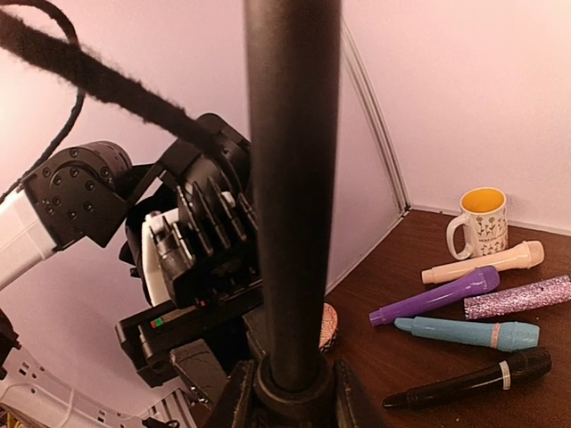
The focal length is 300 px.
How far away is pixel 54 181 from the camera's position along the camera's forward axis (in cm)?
14.7

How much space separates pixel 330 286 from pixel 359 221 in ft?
0.586

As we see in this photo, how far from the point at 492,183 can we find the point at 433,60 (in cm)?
28.9

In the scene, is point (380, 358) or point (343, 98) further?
point (343, 98)

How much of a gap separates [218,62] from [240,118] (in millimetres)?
112

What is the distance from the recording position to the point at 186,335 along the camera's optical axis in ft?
0.420

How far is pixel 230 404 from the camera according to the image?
0.062m

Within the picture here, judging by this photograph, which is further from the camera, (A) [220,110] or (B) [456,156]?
(B) [456,156]

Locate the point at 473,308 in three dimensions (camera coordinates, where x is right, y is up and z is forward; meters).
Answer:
(0.281, -0.149, 0.390)

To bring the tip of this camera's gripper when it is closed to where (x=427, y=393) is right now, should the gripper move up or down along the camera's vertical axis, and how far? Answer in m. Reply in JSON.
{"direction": "down", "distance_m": 0.181}

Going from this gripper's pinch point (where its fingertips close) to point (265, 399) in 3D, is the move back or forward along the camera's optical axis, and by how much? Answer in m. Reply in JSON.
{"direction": "back", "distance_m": 0.023}

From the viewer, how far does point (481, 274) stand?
0.418 m

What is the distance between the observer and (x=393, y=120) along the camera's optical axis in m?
0.683

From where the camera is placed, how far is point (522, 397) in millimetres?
259

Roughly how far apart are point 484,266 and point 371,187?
1.176ft

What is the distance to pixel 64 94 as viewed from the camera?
35.9cm

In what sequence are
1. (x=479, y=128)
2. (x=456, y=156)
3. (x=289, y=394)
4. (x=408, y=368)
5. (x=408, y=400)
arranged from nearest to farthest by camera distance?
1. (x=289, y=394)
2. (x=408, y=400)
3. (x=408, y=368)
4. (x=479, y=128)
5. (x=456, y=156)

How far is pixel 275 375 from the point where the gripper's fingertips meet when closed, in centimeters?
2.9

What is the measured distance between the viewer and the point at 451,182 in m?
0.645

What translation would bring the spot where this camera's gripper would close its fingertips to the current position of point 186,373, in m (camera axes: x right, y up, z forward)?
(-0.048, -0.017, 0.024)

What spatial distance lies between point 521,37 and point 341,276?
625 mm

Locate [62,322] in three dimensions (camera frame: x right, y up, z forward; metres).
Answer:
(-0.400, -0.194, 0.402)

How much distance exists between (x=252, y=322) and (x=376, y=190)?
26.02 inches

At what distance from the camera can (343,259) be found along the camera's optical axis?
71.4cm

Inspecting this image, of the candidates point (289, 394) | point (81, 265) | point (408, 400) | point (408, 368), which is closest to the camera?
point (289, 394)

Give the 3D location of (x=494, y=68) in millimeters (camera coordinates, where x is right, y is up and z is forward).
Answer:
(368, 258, 415)

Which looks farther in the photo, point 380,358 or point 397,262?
point 397,262
